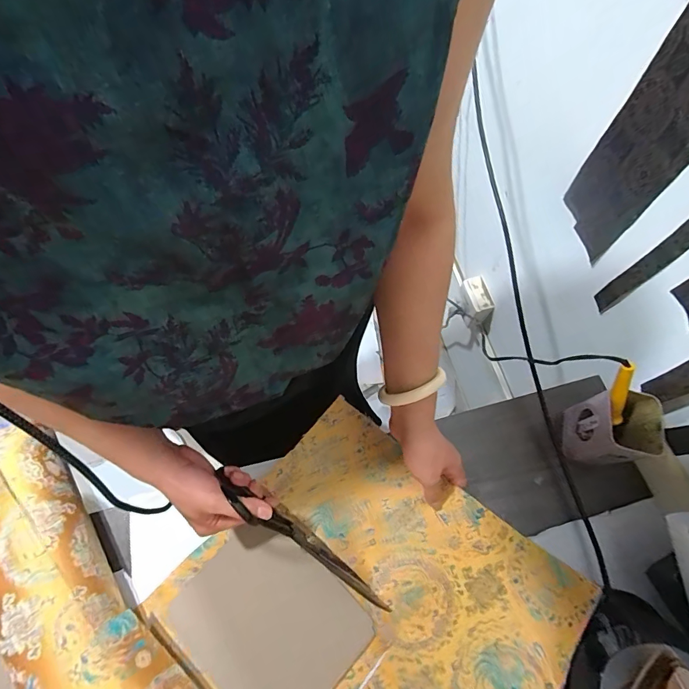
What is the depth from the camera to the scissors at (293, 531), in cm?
45.9
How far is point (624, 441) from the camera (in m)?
0.47
